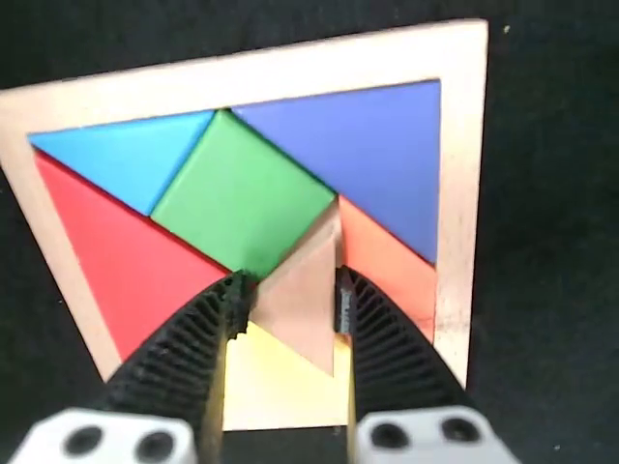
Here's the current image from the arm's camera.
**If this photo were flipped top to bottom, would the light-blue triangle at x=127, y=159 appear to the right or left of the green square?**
Left

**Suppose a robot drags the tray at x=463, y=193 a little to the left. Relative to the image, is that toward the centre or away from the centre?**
Toward the centre

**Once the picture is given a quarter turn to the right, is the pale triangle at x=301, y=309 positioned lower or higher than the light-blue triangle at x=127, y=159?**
Lower

